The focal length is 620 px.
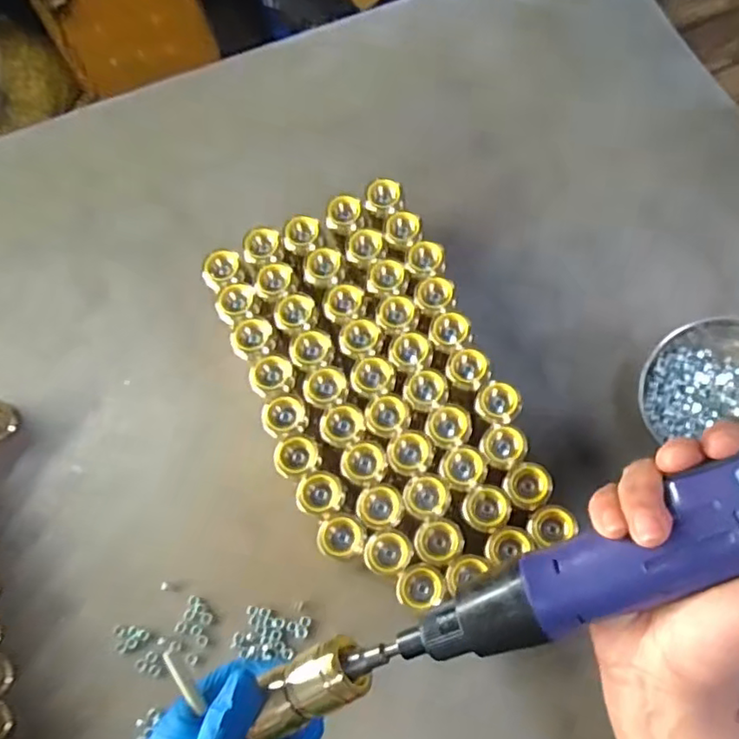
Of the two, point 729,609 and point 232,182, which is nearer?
point 729,609

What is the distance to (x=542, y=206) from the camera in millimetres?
543

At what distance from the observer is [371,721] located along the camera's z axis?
403 millimetres

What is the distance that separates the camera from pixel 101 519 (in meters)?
0.497

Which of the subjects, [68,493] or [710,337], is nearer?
[710,337]

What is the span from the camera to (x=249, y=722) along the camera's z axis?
0.280 metres

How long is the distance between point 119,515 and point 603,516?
0.395 meters

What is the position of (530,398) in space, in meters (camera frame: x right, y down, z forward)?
(0.128, 0.024, 0.481)

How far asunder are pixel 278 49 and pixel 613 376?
1.426 ft

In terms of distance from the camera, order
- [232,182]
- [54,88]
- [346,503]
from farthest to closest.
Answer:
[54,88], [232,182], [346,503]

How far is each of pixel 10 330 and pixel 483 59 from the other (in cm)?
46.8

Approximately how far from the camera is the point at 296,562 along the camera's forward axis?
457 millimetres

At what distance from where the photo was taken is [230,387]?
52.9 cm

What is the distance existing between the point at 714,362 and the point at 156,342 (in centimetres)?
45.0

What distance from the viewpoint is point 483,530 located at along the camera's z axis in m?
0.397

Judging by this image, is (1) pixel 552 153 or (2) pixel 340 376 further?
(1) pixel 552 153

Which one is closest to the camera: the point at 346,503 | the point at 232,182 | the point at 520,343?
the point at 346,503

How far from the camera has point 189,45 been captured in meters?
1.202

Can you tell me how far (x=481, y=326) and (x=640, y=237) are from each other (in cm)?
15.7

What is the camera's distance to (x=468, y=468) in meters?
0.418

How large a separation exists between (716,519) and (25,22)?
1.507 m

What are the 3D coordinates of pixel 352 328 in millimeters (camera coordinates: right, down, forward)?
(-10, -28, 467)

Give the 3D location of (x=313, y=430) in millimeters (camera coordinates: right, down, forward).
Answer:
(-38, 46, 449)
